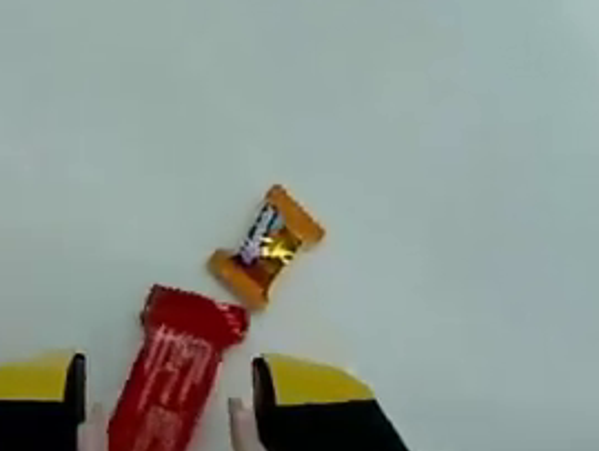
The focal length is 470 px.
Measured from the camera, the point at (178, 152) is 183 millimeters away.
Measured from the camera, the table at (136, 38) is 199 millimeters away.
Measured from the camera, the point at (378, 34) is 239 millimeters away.
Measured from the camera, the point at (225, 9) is 219 millimeters away.
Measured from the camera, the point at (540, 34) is 287 millimeters away.
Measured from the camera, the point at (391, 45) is 238 millimeters away.
